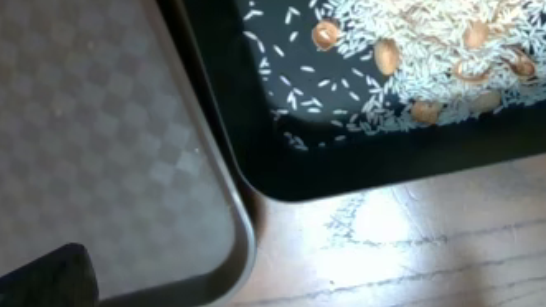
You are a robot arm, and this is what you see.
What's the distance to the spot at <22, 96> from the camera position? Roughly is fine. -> Approx. 31 centimeters
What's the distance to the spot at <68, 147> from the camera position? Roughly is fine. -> Approx. 32 centimeters
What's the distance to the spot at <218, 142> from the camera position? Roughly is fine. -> Approx. 29 centimeters
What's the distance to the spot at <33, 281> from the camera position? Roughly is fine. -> Approx. 9 centimeters
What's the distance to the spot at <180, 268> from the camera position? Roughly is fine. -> Approx. 34 centimeters
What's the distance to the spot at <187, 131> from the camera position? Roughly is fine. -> Approx. 30 centimeters
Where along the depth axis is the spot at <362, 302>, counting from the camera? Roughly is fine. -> Approx. 32 centimeters
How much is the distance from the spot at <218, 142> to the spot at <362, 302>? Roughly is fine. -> Approx. 13 centimeters
